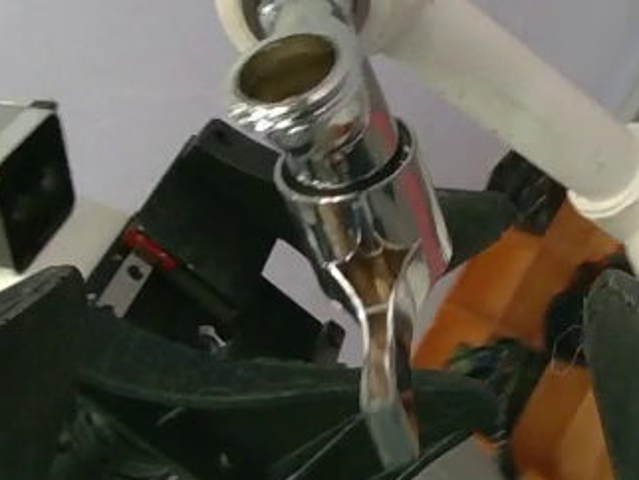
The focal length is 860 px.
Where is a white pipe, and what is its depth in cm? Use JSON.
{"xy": [463, 54], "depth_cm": 22.8}
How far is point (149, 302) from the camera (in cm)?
29.3
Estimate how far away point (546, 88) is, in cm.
24.0
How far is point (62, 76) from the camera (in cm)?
69.3
